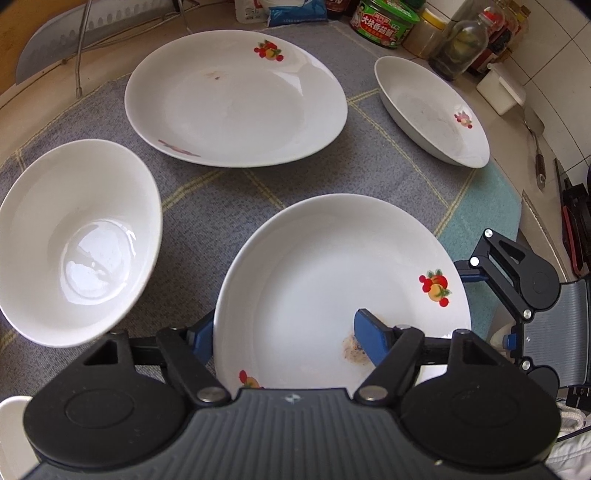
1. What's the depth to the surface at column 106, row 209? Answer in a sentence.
Seen from the camera, the surface at column 106, row 209 lies at a depth of 149 millimetres.
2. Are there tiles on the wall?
Yes, pale tiles.
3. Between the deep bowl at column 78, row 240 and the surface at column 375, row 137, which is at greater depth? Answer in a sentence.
For the deep bowl at column 78, row 240 versus the surface at column 375, row 137, the deeper object is the surface at column 375, row 137.
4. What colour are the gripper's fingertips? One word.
Blue
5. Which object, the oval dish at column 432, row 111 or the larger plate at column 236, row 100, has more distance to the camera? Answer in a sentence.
Measured from the camera, the farther of the oval dish at column 432, row 111 and the larger plate at column 236, row 100 is the oval dish.
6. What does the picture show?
A black robotic gripper holds a dish above a cloth-covered kitchen counter with other dishes on it.
